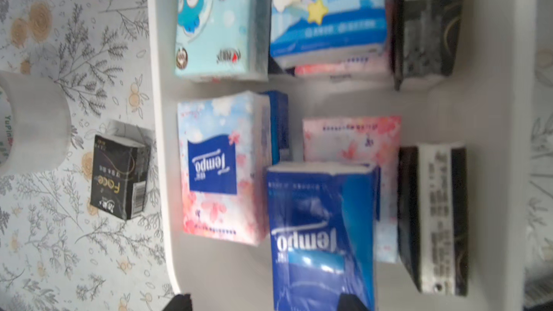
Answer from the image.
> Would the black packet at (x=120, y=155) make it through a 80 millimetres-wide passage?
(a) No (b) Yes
b
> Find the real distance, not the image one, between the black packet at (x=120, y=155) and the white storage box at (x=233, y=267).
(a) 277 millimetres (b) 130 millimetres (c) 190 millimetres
b
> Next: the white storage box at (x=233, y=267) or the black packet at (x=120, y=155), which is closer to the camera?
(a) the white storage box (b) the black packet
a
